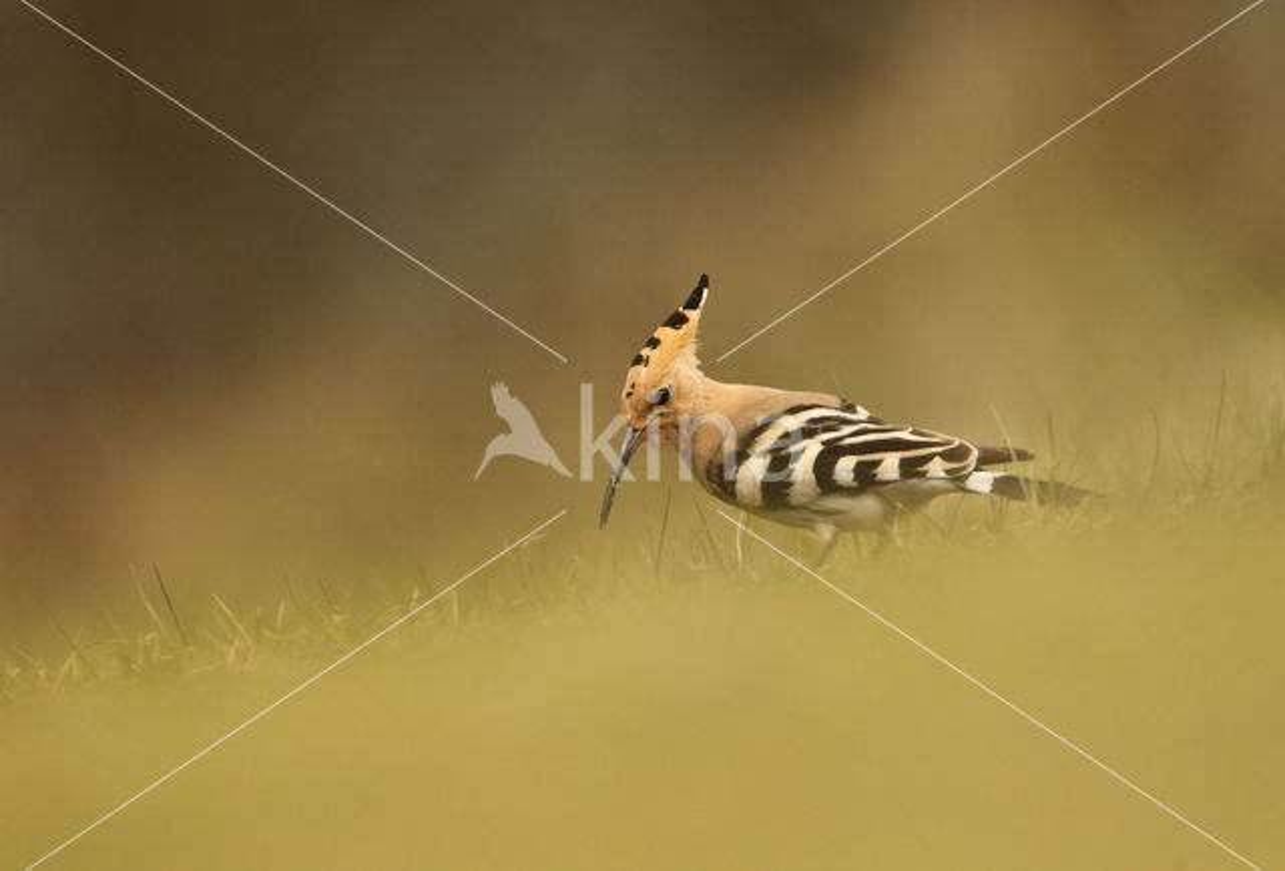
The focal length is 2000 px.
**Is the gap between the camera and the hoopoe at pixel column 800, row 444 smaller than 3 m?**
yes

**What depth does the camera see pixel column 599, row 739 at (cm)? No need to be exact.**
It's roughly 82 cm from the lens.

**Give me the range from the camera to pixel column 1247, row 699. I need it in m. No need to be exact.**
Around 0.79 m.

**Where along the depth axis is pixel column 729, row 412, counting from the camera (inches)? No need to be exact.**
Roughly 42 in from the viewpoint.

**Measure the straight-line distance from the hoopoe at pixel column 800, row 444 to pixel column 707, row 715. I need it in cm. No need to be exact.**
Around 24 cm.

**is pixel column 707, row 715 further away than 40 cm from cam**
yes

